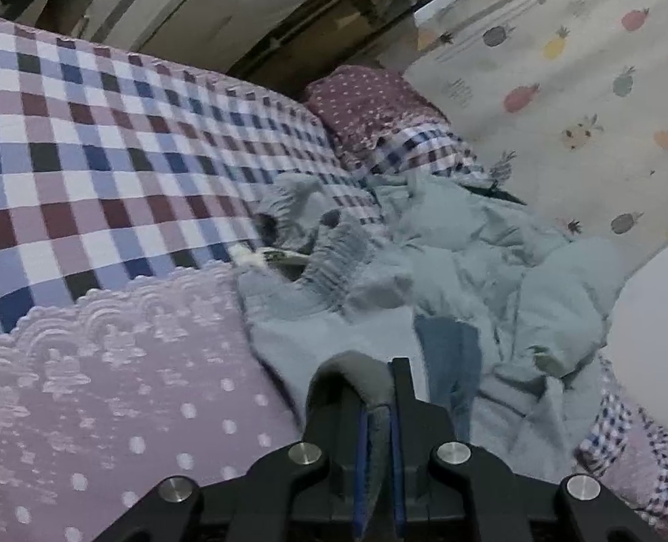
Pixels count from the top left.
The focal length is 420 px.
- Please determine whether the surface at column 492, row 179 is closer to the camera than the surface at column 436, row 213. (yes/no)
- No.
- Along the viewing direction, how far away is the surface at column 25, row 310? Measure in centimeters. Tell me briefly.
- Looking through the camera, the surface at column 25, row 310 is about 18.4 cm away.
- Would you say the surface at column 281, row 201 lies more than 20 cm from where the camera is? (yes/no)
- Yes.
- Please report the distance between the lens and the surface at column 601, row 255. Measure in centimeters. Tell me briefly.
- The range from the camera to the surface at column 601, row 255 is 76.1 cm.
